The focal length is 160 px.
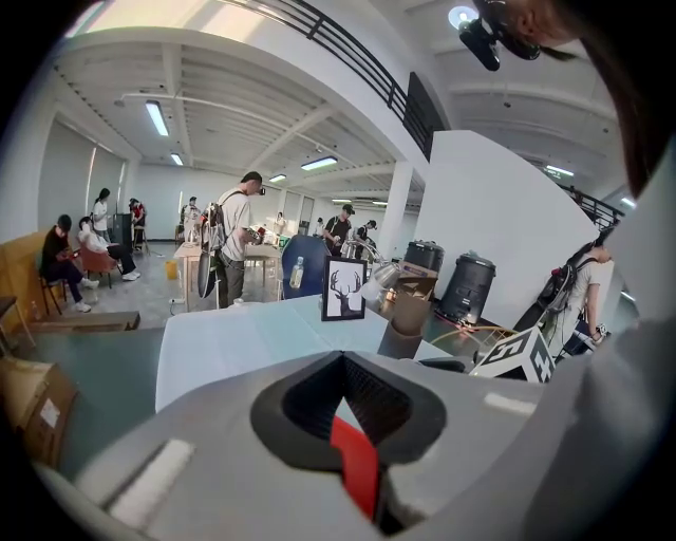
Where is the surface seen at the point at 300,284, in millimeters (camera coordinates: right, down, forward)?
(-305, 105, 1212)

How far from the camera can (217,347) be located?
270 mm

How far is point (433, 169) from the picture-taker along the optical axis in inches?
100.24

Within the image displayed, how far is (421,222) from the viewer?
284.3 cm

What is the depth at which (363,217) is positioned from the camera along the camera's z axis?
5.084 metres

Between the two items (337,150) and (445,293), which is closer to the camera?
(445,293)

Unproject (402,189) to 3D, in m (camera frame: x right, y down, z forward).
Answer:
(1.021, -1.325, 2.328)

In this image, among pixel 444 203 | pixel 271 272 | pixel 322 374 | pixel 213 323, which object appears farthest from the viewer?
pixel 271 272

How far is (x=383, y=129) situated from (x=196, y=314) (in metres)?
2.509

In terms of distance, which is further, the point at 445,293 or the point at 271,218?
the point at 271,218

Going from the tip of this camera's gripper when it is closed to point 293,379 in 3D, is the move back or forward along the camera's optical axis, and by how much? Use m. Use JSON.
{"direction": "back", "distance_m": 0.043}

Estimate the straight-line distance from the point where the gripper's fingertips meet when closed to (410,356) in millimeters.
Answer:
290

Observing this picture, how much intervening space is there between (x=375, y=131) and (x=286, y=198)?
134.91 inches

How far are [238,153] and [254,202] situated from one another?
4.711 feet

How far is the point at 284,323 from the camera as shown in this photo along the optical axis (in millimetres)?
415

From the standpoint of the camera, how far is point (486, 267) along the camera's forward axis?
1675 mm

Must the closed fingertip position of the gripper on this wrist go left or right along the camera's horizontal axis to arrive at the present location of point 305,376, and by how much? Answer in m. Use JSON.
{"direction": "left", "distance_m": 0.025}

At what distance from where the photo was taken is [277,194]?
4.498m

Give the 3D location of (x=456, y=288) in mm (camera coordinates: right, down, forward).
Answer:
(1670, 255, 1981)

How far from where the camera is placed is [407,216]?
4669mm

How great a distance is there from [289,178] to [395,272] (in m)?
5.083

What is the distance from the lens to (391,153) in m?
2.085

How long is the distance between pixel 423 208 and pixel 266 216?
13.838 ft

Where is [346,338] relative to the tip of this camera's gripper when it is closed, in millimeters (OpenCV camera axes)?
(11, 129, 300)

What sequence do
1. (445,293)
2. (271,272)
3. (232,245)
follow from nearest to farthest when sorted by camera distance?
(232,245) < (445,293) < (271,272)

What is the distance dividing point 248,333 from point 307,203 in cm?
478.2
